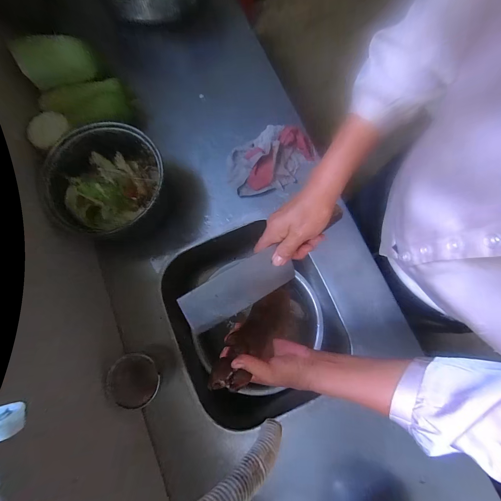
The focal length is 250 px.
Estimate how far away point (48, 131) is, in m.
0.47
